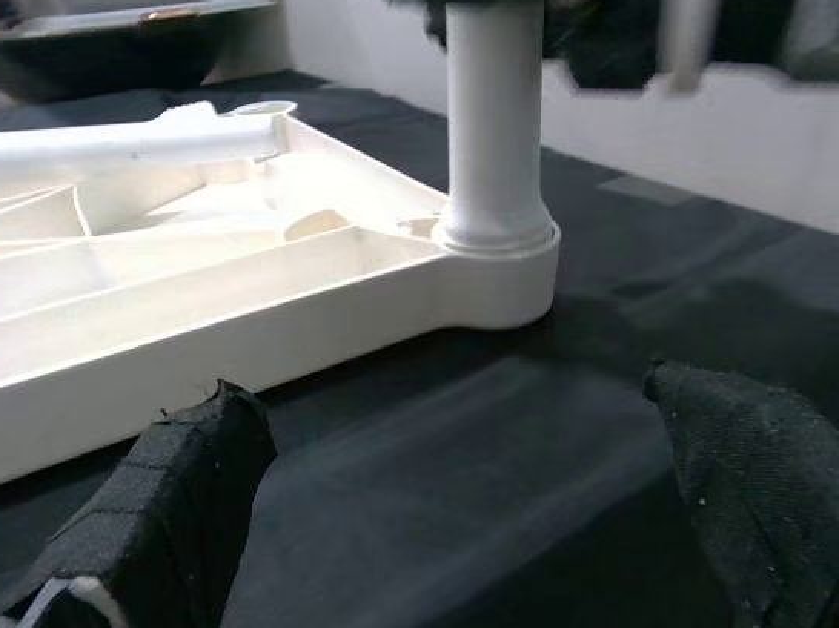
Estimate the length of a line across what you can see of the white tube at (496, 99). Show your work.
Actual size ≈ 9.5 cm
Endpoints: (496, 3), (496, 254)
Size in the image = 254 - 3 = 251 px
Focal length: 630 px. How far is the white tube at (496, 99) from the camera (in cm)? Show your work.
Distance from the camera = focal length · actual size / size in the image = 630 · 9.5 / 251 = 23.8 cm
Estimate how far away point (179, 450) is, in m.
0.076
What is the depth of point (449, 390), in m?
0.245
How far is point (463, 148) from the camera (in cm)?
25.6
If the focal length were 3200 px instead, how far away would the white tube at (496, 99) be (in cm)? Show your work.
Distance from the camera = focal length · actual size / size in the image = 3200 · 9.5 / 251 = 121.1 cm
